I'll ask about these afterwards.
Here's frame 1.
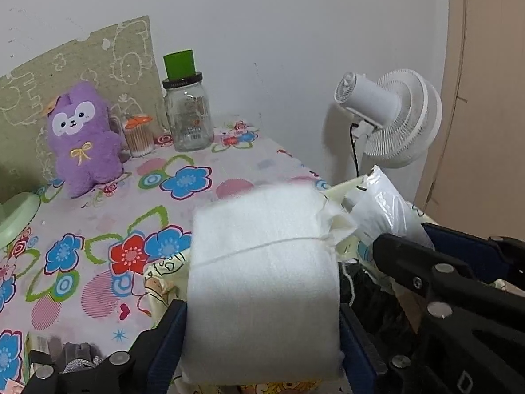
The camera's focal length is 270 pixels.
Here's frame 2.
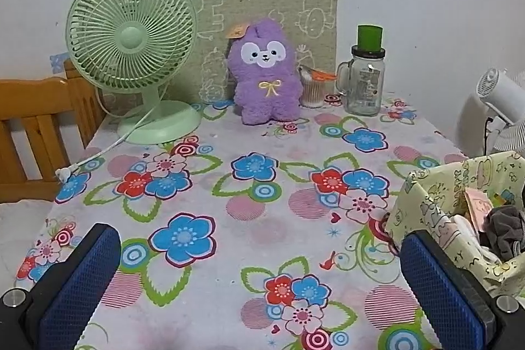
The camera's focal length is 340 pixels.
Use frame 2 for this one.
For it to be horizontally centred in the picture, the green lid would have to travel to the left.
